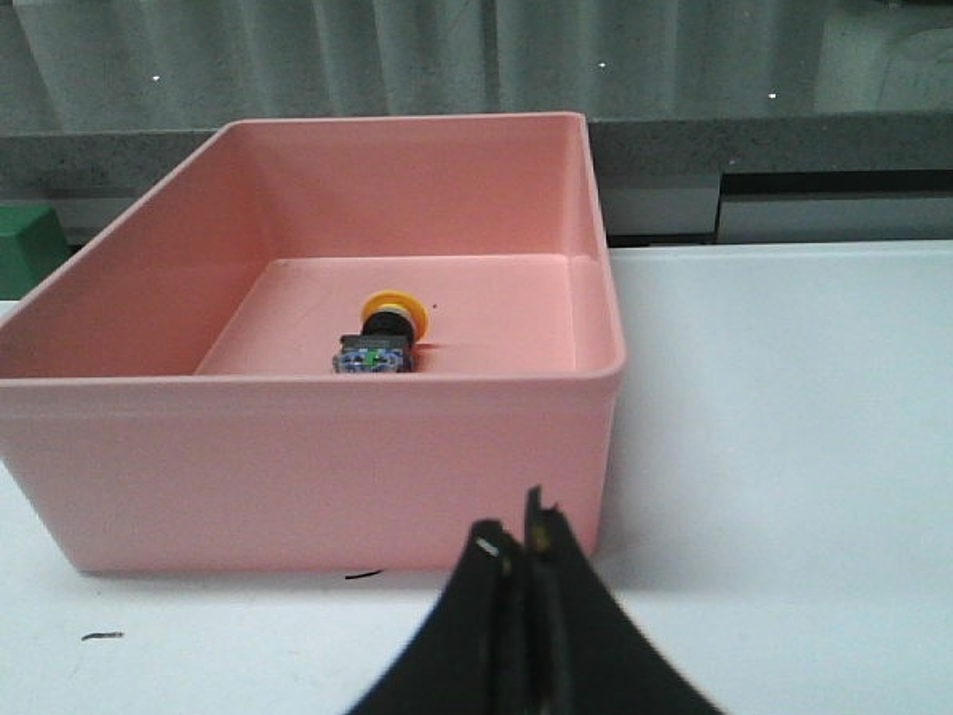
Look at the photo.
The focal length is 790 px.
Q1. From the jaws, how far left or right is the button located at (381, 333), in cm? Round it. Tell me briefly.
A1. Close to 7 centimetres left.

Q2. Robot, how far forward along the gripper's axis is the pink bin located at (322, 461) from your fingertips, in cm? Round it. Tell me briefly.
A2. About 16 centimetres along the axis.

Q3. How far ahead of the fingertips is the button located at (381, 333), measured along the gripper's pointing direction, in cm? Round it. Answer in a sentence.
A3. That'd be 31 centimetres.

Q4. Relative to the hand, does the pink bin located at (322, 461) fall on the left or right? Tell me briefly.
A4. Left, that's it.

